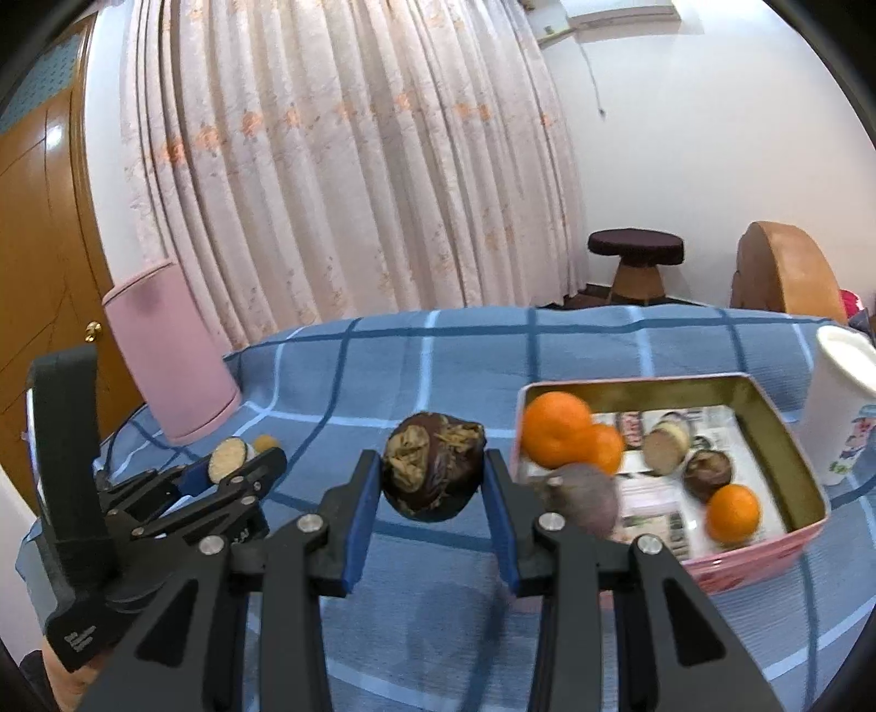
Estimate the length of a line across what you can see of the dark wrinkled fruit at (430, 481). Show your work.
Real size ≈ 4.0 cm
Edges: (426, 522), (438, 413)
Size in the image = √((438 − 426)² + (522 − 413)²) = 110 px
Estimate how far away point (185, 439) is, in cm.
35.1
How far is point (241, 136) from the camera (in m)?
0.749
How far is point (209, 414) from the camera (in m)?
0.366
